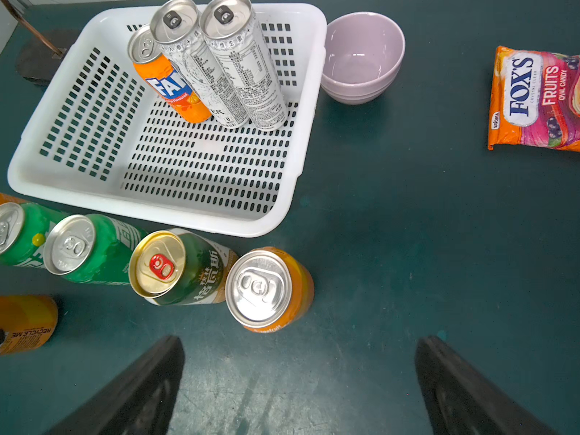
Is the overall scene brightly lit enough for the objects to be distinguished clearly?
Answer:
Yes, it is adequately lit
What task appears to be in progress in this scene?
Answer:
Sorting drink cans into a basket
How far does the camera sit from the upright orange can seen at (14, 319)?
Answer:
about 30.0 centimetres
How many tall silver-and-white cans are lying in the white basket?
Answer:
Two cans
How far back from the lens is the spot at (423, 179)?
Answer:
about 31.5 centimetres
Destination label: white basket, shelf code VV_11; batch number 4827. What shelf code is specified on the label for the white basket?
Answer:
The specified shelf code is VV_11.
